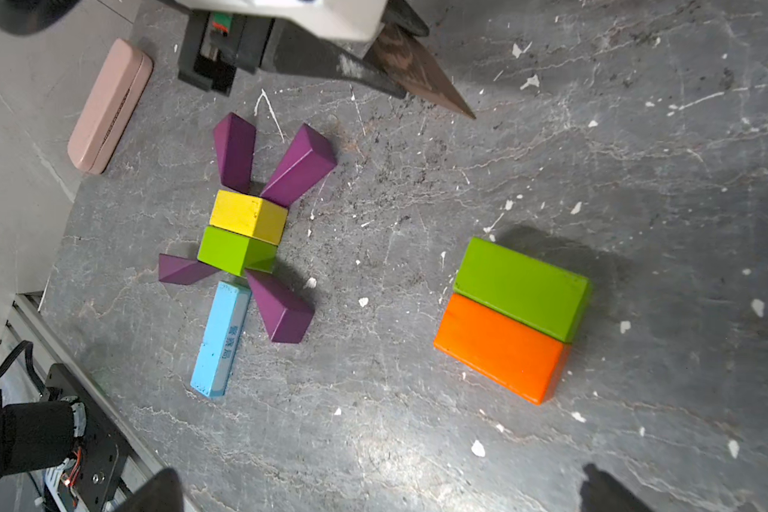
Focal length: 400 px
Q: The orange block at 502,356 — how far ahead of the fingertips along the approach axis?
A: 3.8 inches ahead.
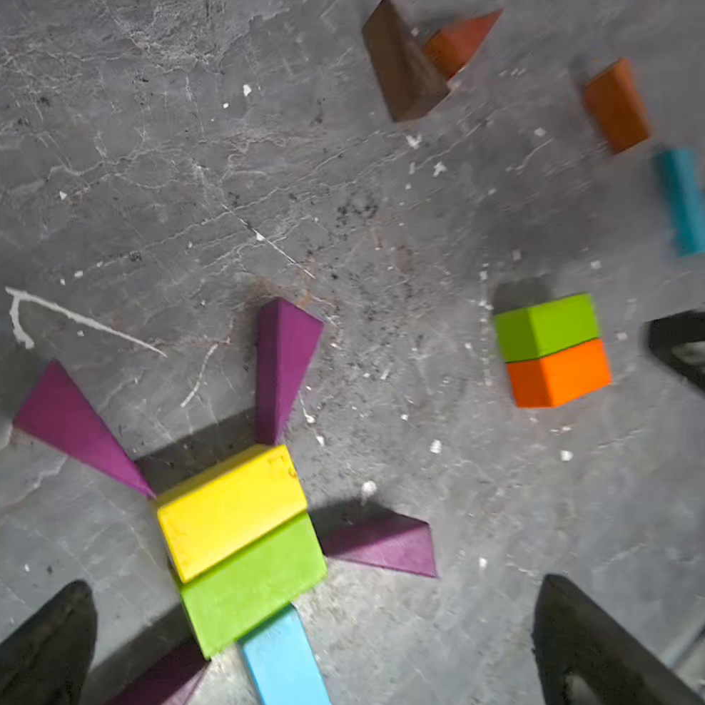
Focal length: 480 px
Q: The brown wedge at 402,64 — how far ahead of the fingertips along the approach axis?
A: 10.2 inches ahead.
